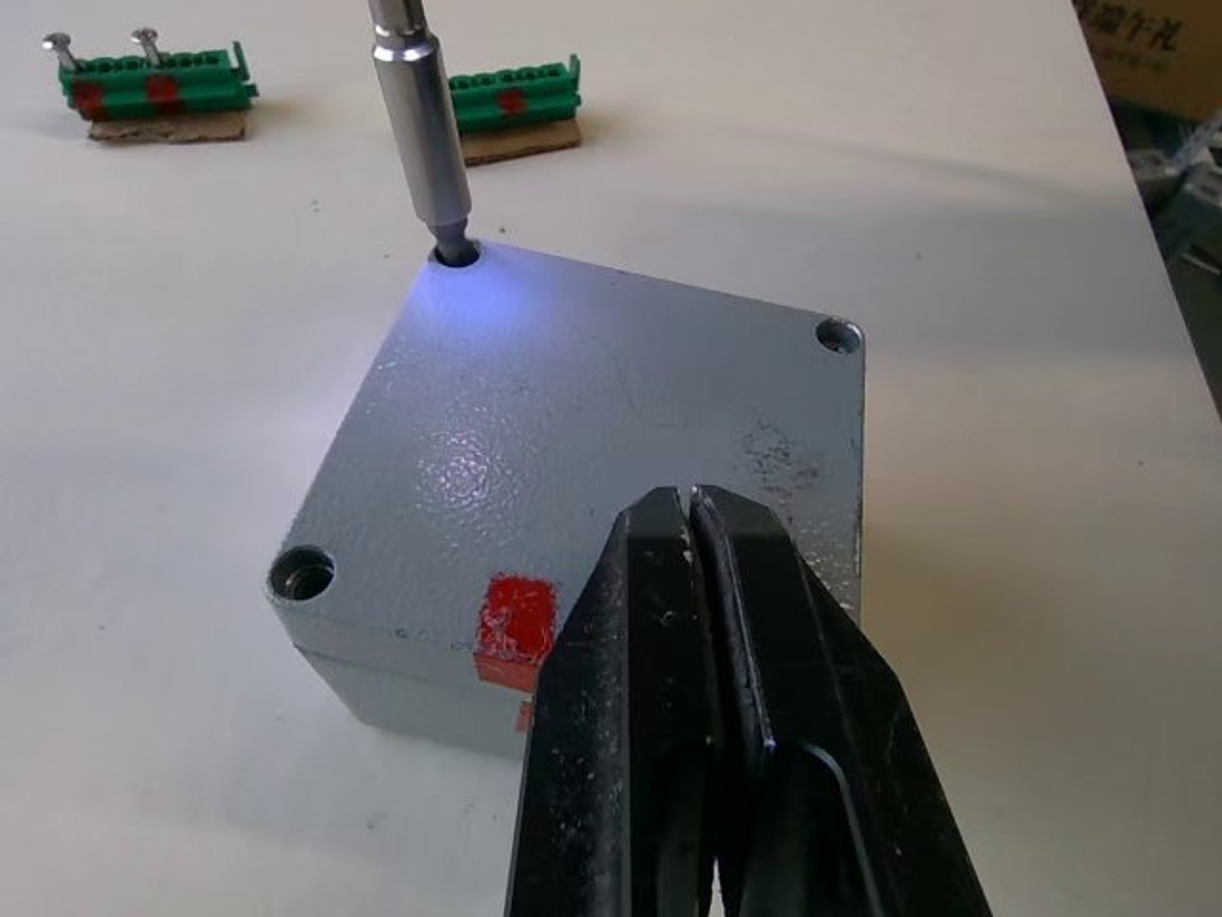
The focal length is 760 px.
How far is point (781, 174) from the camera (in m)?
0.237
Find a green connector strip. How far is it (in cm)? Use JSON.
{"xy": [499, 100], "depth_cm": 21.8}
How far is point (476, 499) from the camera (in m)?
0.103
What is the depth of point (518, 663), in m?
0.091
